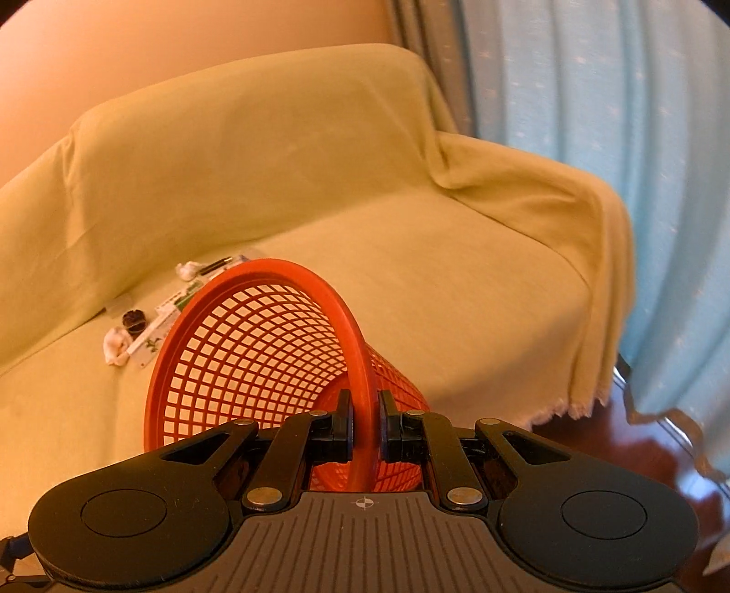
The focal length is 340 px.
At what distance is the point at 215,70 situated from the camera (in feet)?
1.871

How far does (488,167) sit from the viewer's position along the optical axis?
0.720 meters

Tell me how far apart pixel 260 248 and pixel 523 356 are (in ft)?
2.005

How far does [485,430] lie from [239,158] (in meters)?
0.747

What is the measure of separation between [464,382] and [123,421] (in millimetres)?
540

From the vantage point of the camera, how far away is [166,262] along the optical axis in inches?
28.37

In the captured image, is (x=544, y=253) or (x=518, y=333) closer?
(x=518, y=333)

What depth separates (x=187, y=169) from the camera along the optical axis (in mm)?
619

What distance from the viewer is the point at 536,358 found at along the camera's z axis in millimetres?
469

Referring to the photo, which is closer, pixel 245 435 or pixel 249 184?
pixel 245 435

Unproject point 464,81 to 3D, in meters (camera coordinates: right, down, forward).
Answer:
(0.306, -0.669, 0.775)

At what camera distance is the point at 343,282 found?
0.621m

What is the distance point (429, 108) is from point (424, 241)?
0.410 m

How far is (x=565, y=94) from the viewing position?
0.546 m

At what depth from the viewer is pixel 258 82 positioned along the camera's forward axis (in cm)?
60.2

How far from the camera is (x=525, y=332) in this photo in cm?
46.9

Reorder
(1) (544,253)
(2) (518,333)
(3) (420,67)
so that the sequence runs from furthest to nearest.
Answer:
(3) (420,67) > (1) (544,253) > (2) (518,333)

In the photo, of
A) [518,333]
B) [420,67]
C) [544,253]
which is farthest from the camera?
[420,67]

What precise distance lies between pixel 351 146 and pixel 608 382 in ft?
2.605

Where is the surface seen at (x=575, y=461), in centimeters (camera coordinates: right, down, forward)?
(4.9, 3.2, 6.1)

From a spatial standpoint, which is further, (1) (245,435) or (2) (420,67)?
(2) (420,67)

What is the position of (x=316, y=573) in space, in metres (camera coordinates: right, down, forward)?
(-0.006, 0.036, 0.039)

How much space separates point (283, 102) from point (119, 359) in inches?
24.93
